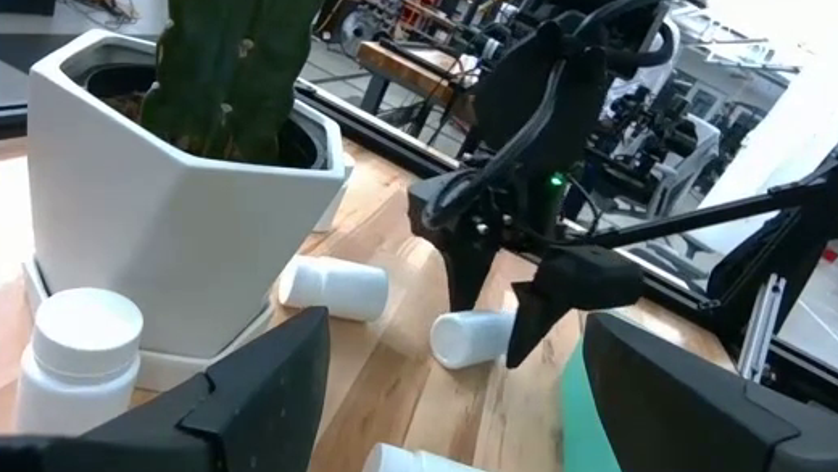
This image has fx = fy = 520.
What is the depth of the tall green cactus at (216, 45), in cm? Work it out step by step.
True size ≈ 6.0 cm
Edge pixels: (162, 34), (302, 63)
Size in pixels = √((302 - 162)² + (63 - 34)²) = 143 px
Depth = focal length × true size / size in pixels = 520 × 6.0 / 143 = 21.8 cm
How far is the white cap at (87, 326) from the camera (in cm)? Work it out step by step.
True size ≈ 3.4 cm
Edge pixels: (87, 289), (87, 376)
Size in pixels = 376 - 289 = 87 px
Depth = focal length × true size / size in pixels = 520 × 3.4 / 87 = 20.3 cm
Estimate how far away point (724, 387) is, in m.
0.072
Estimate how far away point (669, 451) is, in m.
0.078
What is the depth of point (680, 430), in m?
0.075
